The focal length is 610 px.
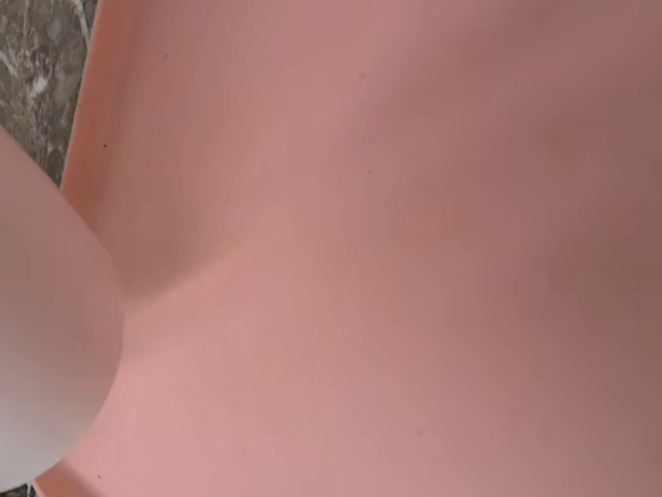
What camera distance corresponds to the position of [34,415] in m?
0.12

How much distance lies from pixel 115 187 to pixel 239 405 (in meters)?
0.09

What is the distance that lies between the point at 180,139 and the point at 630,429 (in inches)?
5.68

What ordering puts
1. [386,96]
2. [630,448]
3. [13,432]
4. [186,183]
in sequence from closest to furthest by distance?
[13,432] → [630,448] → [386,96] → [186,183]

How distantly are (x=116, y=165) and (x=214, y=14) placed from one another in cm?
6.2

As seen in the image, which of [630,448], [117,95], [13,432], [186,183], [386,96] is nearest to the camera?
[13,432]

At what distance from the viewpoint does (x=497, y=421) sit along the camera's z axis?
0.15m

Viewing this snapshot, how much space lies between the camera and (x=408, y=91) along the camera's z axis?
0.17 meters

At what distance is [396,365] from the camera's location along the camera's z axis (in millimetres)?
162

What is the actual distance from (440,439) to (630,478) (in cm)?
3.6

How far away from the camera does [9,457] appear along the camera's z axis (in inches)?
4.63

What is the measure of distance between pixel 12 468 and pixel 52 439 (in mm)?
11

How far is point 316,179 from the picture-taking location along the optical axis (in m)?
0.18

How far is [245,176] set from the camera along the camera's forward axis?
0.19m

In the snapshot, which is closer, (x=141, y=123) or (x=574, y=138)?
(x=574, y=138)

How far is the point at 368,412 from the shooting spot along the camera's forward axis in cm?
16.5

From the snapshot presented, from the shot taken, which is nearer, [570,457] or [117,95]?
[570,457]

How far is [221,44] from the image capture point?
0.661 ft

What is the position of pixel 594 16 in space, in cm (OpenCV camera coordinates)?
(4.9, -4.3, 15.0)

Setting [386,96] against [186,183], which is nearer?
[386,96]

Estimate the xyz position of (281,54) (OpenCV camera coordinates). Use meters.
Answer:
(-0.016, -0.053, 0.189)

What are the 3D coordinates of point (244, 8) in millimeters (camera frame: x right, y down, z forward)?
(-28, -70, 198)

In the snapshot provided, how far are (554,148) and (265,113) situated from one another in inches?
3.06
